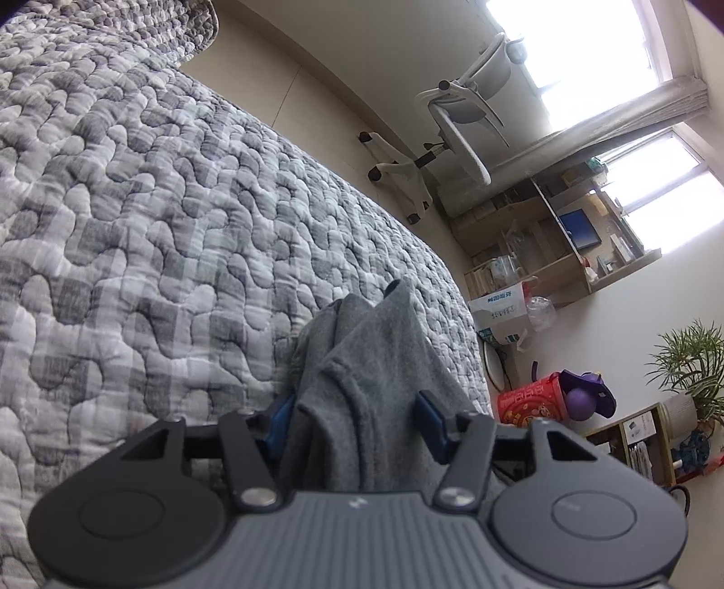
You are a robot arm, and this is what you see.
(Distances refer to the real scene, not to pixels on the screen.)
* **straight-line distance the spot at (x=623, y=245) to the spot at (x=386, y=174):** 157 centimetres
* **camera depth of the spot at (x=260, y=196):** 20 centimetres
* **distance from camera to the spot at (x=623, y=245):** 162 centimetres
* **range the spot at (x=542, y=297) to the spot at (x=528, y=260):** 33 centimetres
